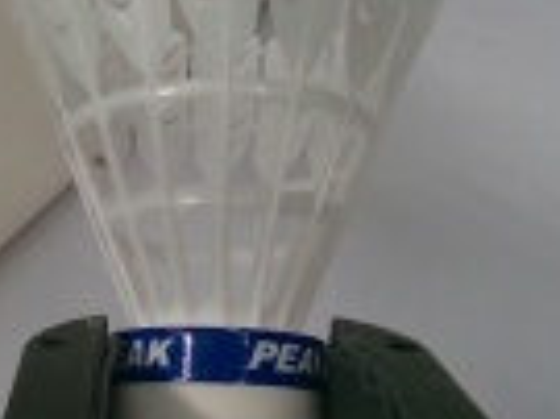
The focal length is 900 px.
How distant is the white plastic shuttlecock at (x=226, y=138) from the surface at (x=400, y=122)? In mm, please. Approx. 161 millimetres
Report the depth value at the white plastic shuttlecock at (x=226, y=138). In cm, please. Approx. 8.5 centimetres
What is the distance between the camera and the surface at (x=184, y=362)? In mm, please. Approx. 88 millimetres
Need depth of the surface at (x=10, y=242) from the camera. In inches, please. Approx. 9.3 inches
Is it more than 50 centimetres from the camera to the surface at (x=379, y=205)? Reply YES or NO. NO
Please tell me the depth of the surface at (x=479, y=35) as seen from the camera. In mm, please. Approx. 253 millimetres
